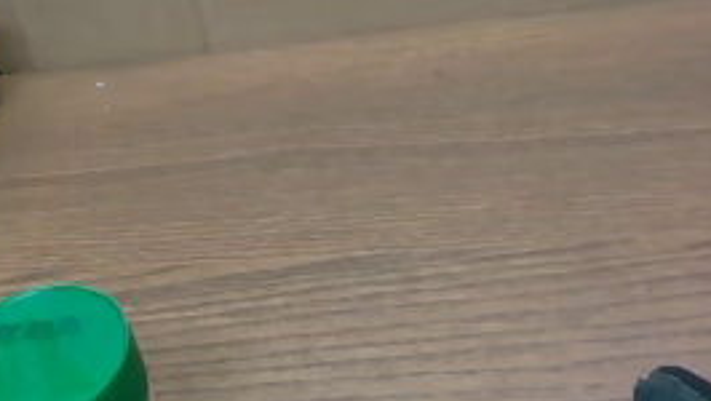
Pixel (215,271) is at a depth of 16.5 in.
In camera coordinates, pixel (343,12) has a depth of 24.4 in.
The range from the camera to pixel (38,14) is 24.9 in.
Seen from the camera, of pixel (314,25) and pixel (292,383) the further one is pixel (314,25).
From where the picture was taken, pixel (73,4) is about 24.7 in away.
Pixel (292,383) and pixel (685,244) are 7.0 in apart.
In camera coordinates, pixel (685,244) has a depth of 15.7 in.
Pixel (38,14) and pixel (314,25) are 8.4 in apart.
